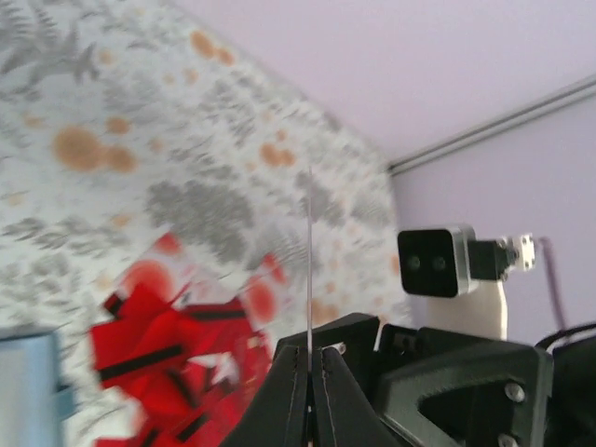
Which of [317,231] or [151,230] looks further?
[317,231]

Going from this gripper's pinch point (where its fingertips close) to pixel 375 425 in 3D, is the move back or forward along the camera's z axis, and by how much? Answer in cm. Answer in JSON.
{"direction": "back", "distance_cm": 3.7}

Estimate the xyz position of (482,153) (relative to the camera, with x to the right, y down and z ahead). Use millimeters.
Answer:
(389, -148, 840)

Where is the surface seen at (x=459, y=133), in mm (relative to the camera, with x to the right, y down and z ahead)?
(349, -194, 863)

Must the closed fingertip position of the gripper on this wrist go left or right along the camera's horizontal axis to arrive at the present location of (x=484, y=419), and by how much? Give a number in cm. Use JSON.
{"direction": "right", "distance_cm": 7.8}

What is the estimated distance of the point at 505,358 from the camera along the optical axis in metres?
0.17

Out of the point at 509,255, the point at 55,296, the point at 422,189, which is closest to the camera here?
the point at 509,255

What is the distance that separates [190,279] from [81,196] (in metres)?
0.14

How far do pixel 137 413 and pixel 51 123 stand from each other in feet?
0.91

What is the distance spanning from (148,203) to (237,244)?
0.12 metres

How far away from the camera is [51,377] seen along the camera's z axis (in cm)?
30.4

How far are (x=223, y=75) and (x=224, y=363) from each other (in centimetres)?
39.2

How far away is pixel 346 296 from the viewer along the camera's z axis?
651mm

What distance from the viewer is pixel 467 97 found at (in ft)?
2.47

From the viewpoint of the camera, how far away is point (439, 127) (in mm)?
842

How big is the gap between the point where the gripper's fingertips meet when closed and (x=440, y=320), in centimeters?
17.2

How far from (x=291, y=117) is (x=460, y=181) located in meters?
0.41

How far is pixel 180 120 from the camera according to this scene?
0.49 meters

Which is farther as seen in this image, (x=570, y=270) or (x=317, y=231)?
(x=570, y=270)

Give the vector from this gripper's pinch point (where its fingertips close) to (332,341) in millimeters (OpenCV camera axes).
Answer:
(17, 33, 135)

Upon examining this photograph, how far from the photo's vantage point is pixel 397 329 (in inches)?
10.37

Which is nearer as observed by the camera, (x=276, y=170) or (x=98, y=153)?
(x=98, y=153)

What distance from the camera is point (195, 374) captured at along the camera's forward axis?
407 mm

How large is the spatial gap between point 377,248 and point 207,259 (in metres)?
0.40

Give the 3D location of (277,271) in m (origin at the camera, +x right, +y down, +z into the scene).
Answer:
(-0.028, 0.064, 0.545)

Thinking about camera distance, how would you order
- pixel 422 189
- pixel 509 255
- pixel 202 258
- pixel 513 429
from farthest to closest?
pixel 422 189 → pixel 202 258 → pixel 509 255 → pixel 513 429

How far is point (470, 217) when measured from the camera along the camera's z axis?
2.704 feet
